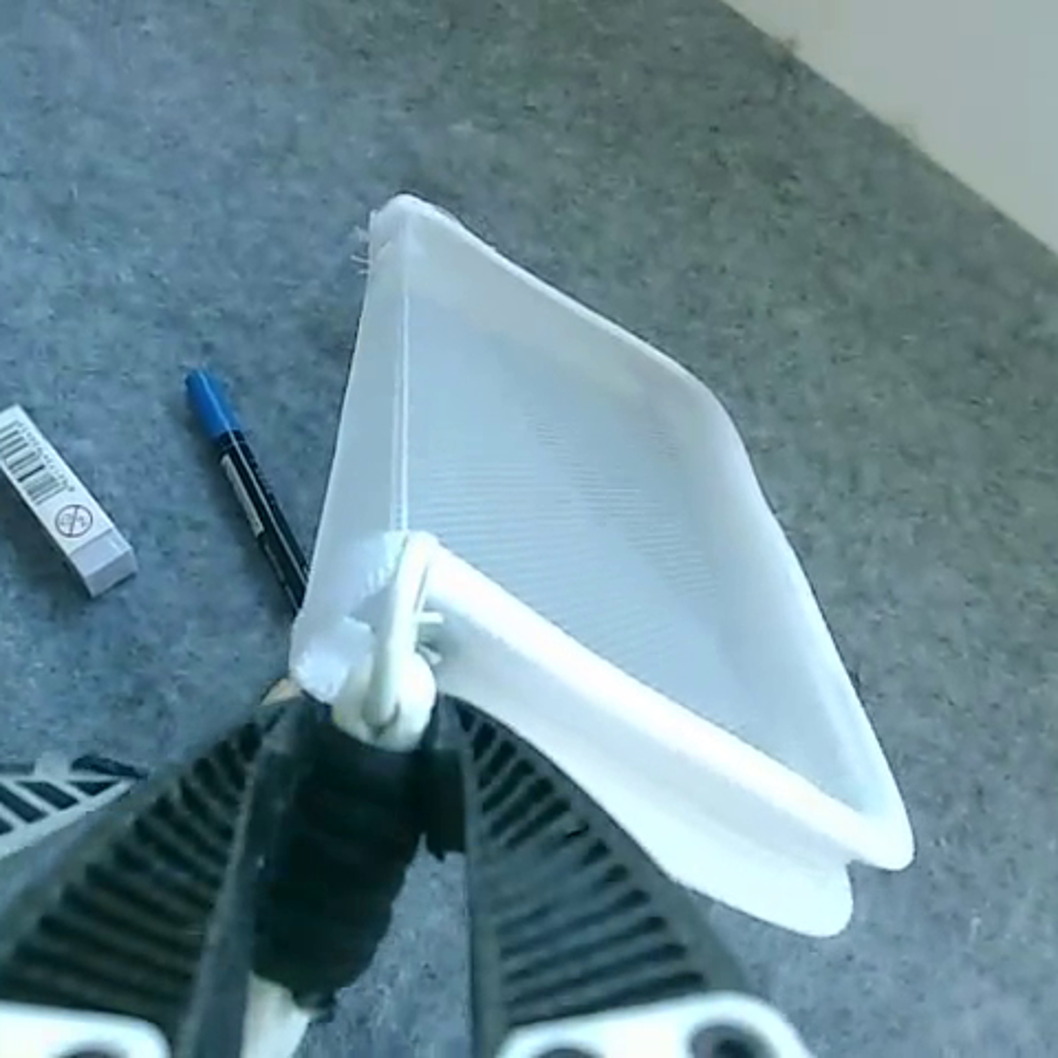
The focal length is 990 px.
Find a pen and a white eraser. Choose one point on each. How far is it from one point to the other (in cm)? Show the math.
Pen: at (241, 483), depth ≈ 30.5 cm
White eraser: at (51, 501), depth ≈ 29.1 cm
Offset across the image ≈ 5.3 cm
Depth offset = 30.5 - 29.1 = 1.4 cm
Total distance = sqrt(offset across the image^2 + depth offset^2) = sqrt(5.3^2 + 1.4^2) = 5.5 cm
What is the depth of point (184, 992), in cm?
8.0
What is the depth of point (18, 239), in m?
0.341
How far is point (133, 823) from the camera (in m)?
0.098
